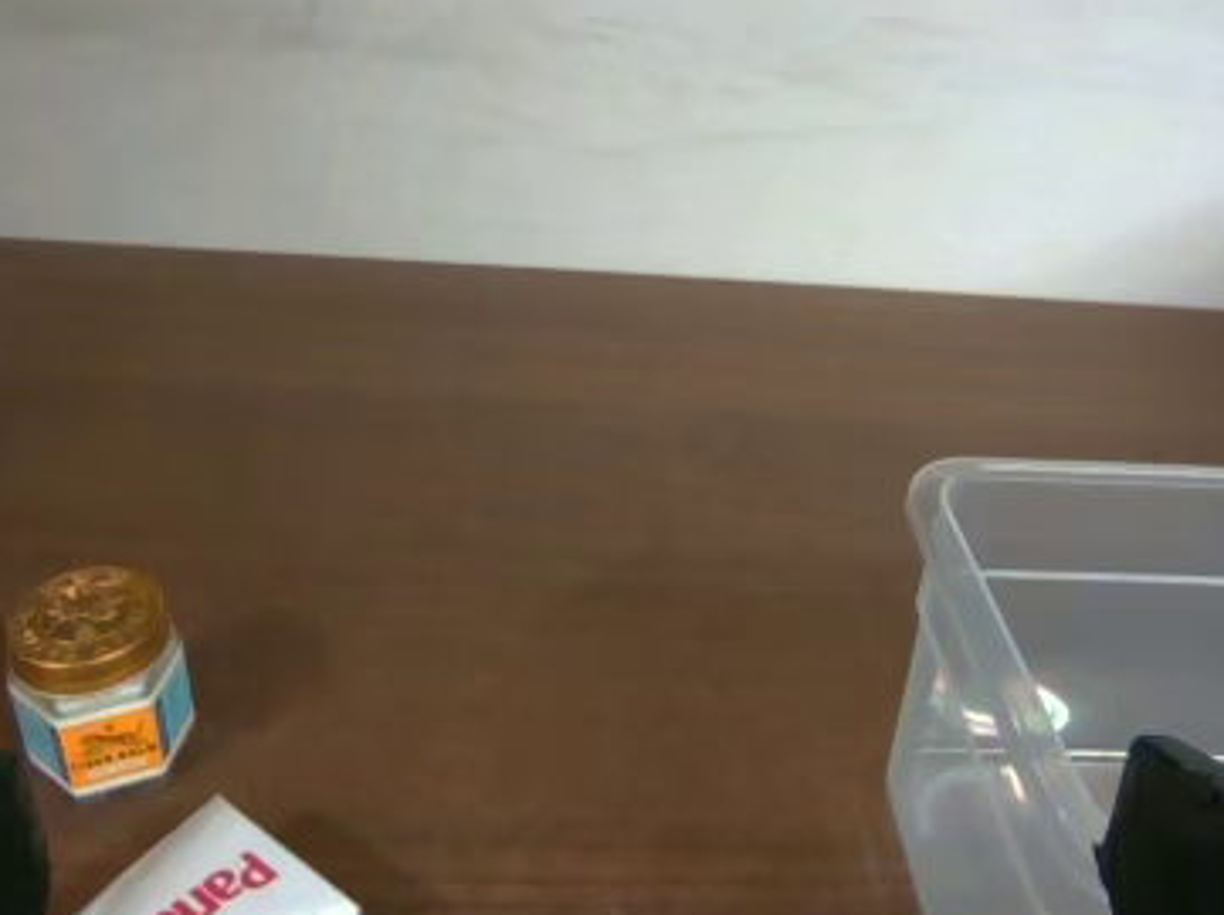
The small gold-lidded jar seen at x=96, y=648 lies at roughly 10.7 inches from the camera.
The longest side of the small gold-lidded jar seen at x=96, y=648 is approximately 2.2 inches.
